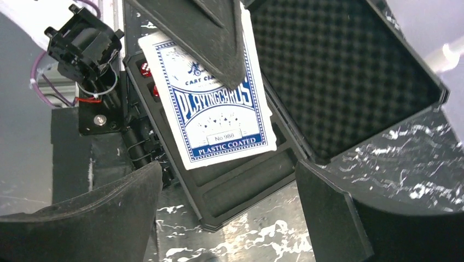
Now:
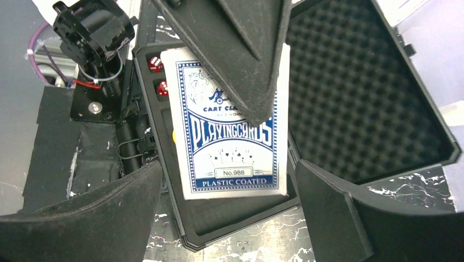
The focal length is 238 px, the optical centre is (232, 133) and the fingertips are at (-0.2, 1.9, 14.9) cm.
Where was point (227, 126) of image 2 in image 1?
[210, 95]
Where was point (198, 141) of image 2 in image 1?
[187, 113]
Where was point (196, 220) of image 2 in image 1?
[210, 205]
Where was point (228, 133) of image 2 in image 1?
[211, 101]
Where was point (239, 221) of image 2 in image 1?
[251, 198]
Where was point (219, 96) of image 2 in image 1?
[197, 68]
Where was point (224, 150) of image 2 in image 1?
[211, 118]
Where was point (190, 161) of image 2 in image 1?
[184, 133]
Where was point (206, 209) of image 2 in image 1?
[217, 194]
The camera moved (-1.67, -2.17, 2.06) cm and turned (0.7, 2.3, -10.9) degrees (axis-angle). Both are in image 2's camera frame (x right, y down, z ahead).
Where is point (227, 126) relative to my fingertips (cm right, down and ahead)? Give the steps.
Same point in image 1: (210, 95)
Lens distortion: small
Without the rotation = (210, 95) rotated by (-0.7, -2.3, 10.9) degrees = (208, 93)
Disparity in y = 93 - 126 = -33 px
Pixels from centre = 93 - 133 = -40 px
Depth = (focal length * move down - pixels from centre * move ahead) / disparity = (238 * (-2.17) - (-40) * 2.06) / (-33) = (-516.46 - (-82.4)) / (-33) = -434.06 / (-33) = 13.2 cm
Right of the camera = (x - centre x) * depth / focal length = (227 - 232) * 13.2 / 238 = -0.3 cm
Down from the camera = (y - centre y) * depth / focal length = (126 - 133) * 13.2 / 238 = -0.4 cm
Offset = (right, down, depth) - fingertips = (-0.3, -0.4, 13.2) - (-0.2, 1.9, 14.9) = (-0.1, -2.3, -1.7) cm
Between the fingers? no
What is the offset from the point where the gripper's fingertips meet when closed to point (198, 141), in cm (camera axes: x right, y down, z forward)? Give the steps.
Same point in image 1: (187, 113)
Lens distortion: small
Without the rotation = (187, 113) rotated by (-0.7, -2.3, 10.9) degrees = (182, 107)
Disparity in y = 107 - 141 = -34 px
Pixels from centre = 107 - 133 = -26 px
Depth = (focal length * move down - pixels from centre * move ahead) / disparity = (238 * (-2.17) - (-26) * 2.06) / (-34) = (-516.46 - (-53.56)) / (-34) = -462.9 / (-34) = 13.6 cm
Right of the camera = (x - centre x) * depth / focal length = (198 - 232) * 13.6 / 238 = -1.9 cm
Down from the camera = (y - centre y) * depth / focal length = (141 - 133) * 13.6 / 238 = 0.5 cm
Offset = (right, down, depth) - fingertips = (-1.9, 0.5, 13.6) - (-0.2, 1.9, 14.9) = (-1.7, -1.4, -1.3) cm
Between the fingers? no
